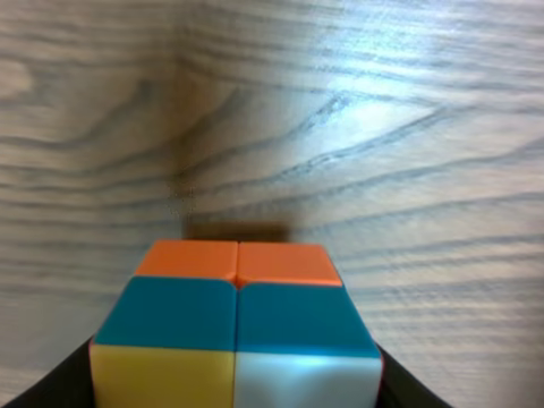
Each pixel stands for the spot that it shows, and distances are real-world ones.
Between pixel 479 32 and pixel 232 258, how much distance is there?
101mm

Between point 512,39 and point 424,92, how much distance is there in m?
0.029

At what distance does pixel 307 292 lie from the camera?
80 millimetres

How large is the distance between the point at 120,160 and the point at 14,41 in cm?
5.0

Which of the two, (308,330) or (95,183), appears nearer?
(308,330)

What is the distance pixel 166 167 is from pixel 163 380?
0.078 m

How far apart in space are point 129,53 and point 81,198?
5.3 centimetres

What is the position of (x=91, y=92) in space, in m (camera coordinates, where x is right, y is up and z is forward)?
(-0.060, 0.037, 0.116)

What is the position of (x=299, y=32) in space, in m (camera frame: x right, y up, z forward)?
(0.008, 0.053, 0.114)

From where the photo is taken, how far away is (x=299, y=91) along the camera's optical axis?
119mm

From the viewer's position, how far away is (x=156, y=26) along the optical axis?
11.2 cm

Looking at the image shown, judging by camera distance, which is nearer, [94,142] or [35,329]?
[94,142]

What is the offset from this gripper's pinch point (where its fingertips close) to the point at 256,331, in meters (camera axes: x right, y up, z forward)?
(0.007, 0.011, -0.028)

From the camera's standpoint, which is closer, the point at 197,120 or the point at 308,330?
the point at 308,330

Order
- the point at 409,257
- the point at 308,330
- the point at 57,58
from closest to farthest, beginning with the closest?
the point at 308,330, the point at 57,58, the point at 409,257

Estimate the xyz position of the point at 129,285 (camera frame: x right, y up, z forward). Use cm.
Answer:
(-3.1, -1.7, 7.7)

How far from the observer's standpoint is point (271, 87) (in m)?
0.119

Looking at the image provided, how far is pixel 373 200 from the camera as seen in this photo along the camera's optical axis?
131 millimetres

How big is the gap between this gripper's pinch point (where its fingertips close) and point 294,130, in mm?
67

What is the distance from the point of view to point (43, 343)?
0.143 meters

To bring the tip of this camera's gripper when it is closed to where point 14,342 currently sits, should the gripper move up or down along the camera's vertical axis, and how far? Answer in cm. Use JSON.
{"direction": "down", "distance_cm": 2.4}

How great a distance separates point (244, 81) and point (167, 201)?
0.049 meters

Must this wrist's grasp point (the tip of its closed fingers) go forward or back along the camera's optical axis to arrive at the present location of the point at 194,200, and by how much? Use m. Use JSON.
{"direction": "forward", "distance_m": 0.034}

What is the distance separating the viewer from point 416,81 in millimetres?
120

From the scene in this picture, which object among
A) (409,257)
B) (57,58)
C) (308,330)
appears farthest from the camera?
(409,257)

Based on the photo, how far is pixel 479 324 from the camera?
0.148 meters

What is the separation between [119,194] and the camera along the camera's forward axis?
0.415 ft
